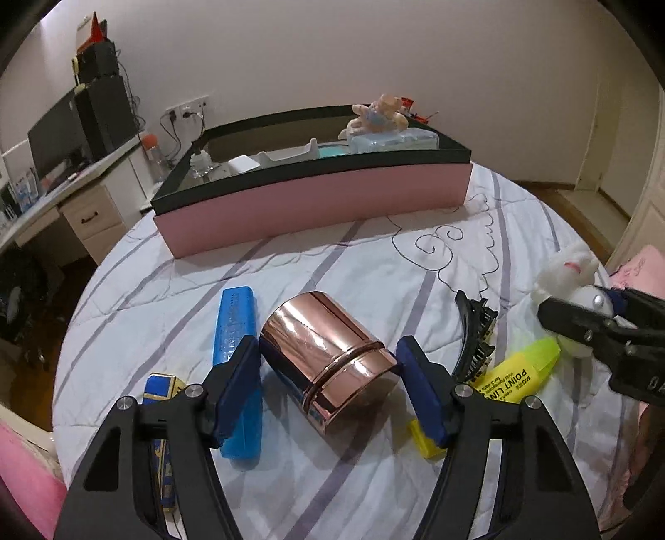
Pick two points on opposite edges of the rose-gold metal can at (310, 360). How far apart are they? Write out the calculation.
Real span: about 3.9 cm
Edges: (284, 383), (358, 322)
Span in the image = sqrt((358 - 284)^2 + (383 - 322)^2) = 96 px
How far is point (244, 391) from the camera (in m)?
0.088
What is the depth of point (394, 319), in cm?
14.2
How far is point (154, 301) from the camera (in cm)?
16.0
